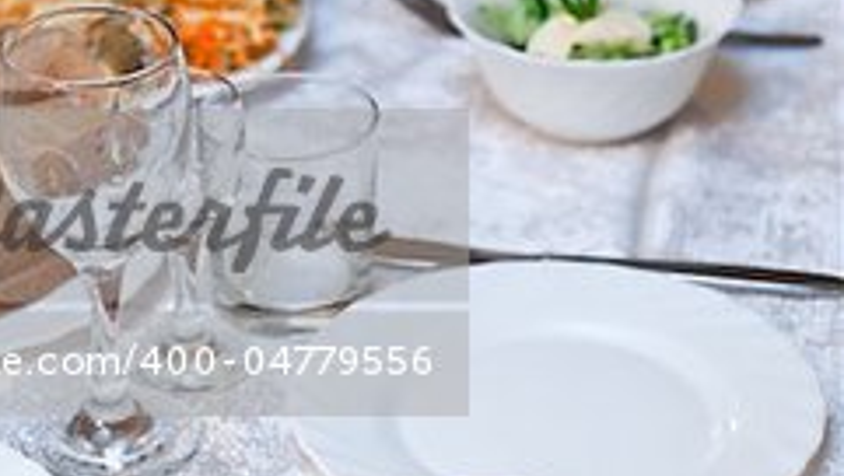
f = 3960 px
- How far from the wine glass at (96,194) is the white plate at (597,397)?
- approximately 0.22 metres
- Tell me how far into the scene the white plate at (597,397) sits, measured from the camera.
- approximately 1.44 metres
